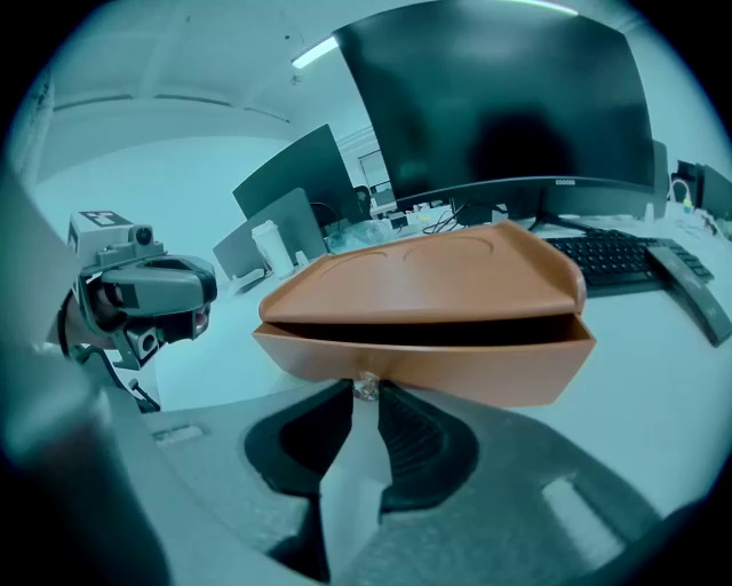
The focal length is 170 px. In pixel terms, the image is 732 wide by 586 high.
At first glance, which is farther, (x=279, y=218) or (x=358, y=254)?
(x=279, y=218)

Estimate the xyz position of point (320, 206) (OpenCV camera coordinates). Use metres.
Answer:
(-0.201, -0.364, 0.675)

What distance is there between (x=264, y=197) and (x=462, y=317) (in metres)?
0.941

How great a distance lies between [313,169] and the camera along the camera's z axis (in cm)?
58.6

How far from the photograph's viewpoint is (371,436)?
11.0cm

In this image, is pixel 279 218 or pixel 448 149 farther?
pixel 279 218

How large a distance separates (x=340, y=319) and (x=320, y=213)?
70.3cm

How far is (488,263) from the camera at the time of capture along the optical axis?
0.112 m

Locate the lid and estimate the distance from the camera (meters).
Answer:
[436,276], 0.121 meters

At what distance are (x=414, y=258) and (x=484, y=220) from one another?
358 millimetres

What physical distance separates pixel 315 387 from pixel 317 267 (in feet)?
0.594

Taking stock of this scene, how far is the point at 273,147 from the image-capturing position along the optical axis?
7.074 feet

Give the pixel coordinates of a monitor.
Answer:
(503, 102)

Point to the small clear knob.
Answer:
(366,388)

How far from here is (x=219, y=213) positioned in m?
1.497

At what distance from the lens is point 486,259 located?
118mm

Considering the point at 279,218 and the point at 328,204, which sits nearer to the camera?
the point at 279,218

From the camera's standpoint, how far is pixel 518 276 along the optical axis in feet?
0.289

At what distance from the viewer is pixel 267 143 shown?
6.704ft

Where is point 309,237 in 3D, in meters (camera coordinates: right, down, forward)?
(-0.207, -0.193, 0.575)
